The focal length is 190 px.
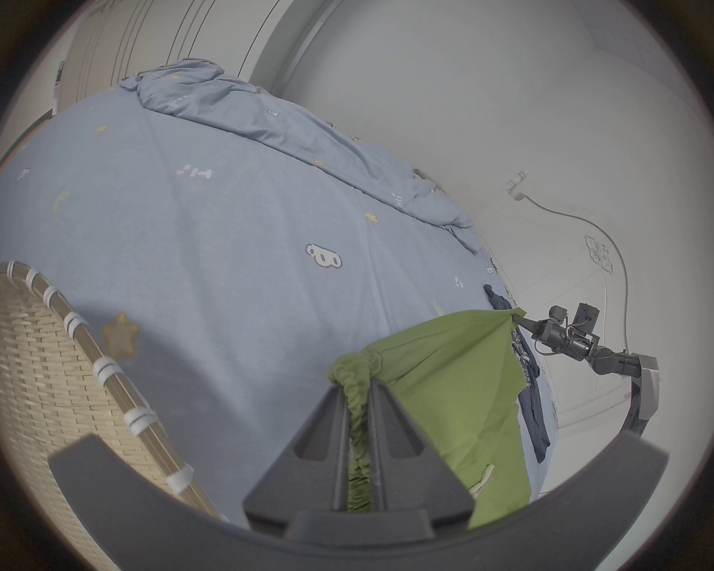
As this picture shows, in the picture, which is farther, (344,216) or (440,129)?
(440,129)

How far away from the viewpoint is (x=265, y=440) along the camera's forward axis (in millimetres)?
111

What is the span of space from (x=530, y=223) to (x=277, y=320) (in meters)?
1.34

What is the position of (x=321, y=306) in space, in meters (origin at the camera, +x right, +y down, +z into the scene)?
(-0.040, 0.023, 0.208)

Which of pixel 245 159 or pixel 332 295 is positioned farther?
pixel 245 159

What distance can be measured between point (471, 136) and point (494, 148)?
0.26 metres

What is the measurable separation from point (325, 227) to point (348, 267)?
78mm

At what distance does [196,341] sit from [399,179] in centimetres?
61.4

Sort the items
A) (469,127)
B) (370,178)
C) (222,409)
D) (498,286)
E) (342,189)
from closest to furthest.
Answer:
1. (222,409)
2. (342,189)
3. (370,178)
4. (498,286)
5. (469,127)

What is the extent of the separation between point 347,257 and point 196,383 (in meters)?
0.23

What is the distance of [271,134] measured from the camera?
12.94 inches

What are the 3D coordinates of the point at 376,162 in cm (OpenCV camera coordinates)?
(5.2, -35.1, 48.7)

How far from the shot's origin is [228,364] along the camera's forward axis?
0.13 m

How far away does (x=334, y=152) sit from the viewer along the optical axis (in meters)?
0.42

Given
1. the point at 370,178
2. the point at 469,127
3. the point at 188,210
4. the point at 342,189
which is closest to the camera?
the point at 188,210

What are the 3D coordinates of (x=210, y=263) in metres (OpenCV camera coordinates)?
(-0.143, -0.022, 0.158)

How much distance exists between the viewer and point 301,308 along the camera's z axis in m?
0.19

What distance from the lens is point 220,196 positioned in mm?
203

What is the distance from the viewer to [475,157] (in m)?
1.30

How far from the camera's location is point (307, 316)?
19.2 cm

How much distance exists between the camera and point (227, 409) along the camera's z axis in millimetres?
108

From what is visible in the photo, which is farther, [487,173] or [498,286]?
[487,173]

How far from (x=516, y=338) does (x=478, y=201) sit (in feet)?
3.55
